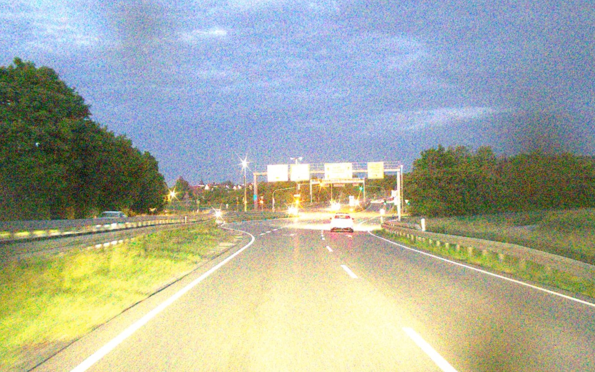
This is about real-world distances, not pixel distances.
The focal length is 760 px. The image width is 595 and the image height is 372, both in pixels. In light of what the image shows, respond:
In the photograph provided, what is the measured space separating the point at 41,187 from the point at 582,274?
49927 mm

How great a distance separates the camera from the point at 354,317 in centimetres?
1065

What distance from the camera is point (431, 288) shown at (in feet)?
48.5

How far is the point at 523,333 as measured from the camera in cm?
924

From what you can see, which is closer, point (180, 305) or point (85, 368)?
point (85, 368)

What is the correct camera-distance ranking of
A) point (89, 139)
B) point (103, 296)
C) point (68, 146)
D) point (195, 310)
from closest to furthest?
1. point (195, 310)
2. point (103, 296)
3. point (68, 146)
4. point (89, 139)

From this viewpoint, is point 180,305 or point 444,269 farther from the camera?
point 444,269

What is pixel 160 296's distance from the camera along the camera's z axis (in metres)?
13.4

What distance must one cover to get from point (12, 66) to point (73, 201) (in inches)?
665

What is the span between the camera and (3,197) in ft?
175

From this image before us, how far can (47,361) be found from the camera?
25.7 feet

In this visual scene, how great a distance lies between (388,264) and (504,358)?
548 inches

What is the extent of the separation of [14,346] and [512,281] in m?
11.1

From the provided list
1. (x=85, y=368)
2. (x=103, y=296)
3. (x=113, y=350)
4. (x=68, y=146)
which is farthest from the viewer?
(x=68, y=146)

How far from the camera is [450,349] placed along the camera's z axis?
8.23 m

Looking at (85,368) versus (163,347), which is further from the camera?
(163,347)

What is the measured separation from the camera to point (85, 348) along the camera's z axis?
832 cm

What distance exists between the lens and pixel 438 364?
7.43 meters

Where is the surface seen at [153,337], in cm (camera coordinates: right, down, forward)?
(-175, 175, 912)

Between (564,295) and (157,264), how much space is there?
9909 millimetres

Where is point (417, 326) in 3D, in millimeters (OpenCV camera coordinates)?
(1587, 1765, 9888)

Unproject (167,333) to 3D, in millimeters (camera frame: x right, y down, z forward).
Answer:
(-1625, 1760, 9375)

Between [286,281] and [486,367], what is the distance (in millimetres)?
9034
